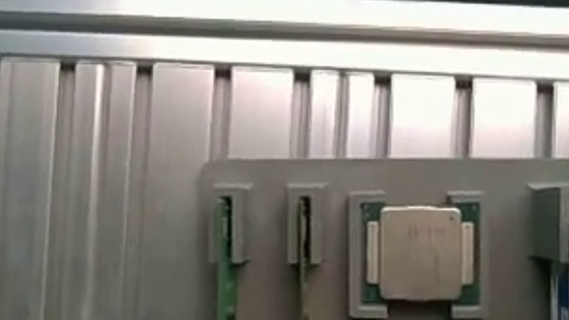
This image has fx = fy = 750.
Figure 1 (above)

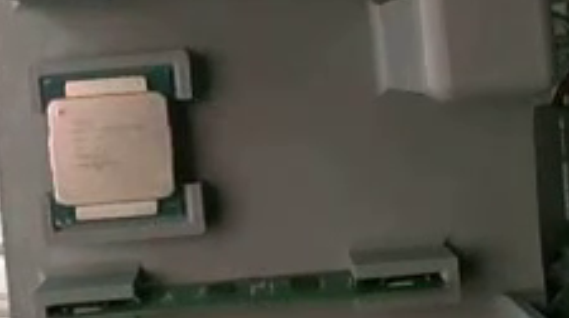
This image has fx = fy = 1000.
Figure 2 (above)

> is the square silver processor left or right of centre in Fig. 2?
left
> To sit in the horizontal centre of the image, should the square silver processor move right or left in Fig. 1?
left
